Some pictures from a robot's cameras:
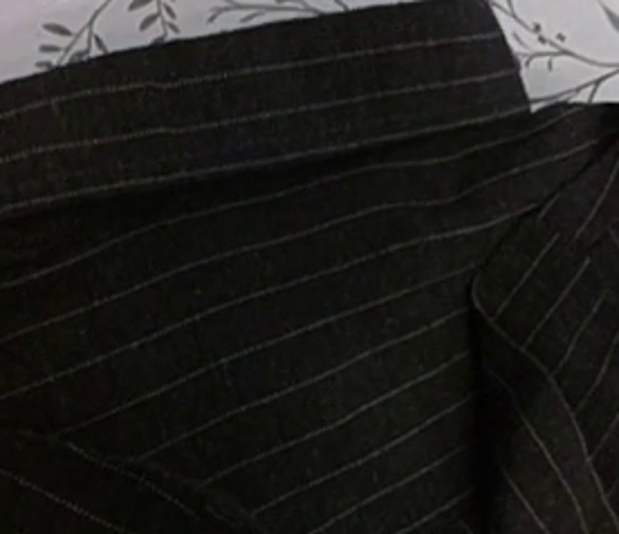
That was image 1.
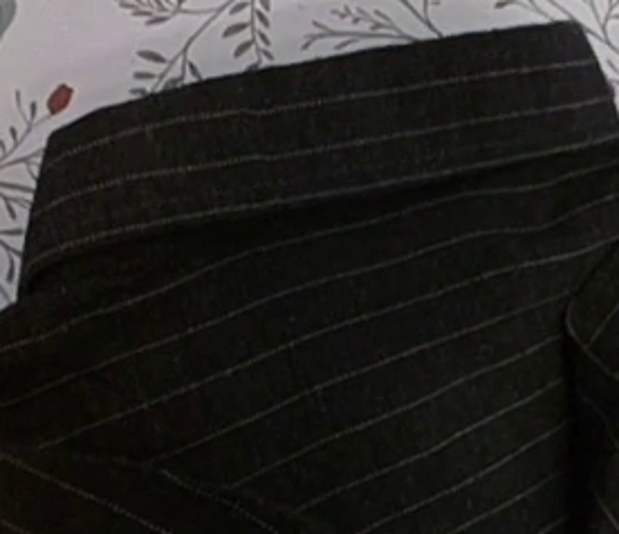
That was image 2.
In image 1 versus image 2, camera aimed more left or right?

Right

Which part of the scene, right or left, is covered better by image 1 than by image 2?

Right

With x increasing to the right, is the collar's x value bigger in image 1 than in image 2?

No

